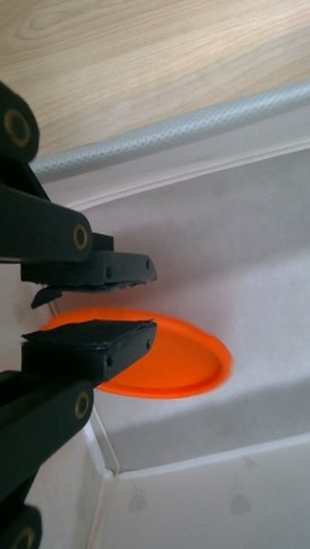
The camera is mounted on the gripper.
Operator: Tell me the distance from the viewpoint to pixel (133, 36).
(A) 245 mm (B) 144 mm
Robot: A
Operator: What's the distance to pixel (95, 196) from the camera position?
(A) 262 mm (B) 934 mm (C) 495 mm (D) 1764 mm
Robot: A
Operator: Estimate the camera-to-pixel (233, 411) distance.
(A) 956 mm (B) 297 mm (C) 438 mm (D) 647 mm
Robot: B
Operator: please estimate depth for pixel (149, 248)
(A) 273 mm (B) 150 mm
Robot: A
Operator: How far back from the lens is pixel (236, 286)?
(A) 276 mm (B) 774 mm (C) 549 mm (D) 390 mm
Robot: A
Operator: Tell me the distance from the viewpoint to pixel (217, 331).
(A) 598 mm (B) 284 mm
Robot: B
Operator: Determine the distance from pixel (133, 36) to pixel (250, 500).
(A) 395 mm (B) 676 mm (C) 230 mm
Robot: A
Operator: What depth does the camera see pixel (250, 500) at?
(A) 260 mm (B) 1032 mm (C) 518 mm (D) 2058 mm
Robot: A
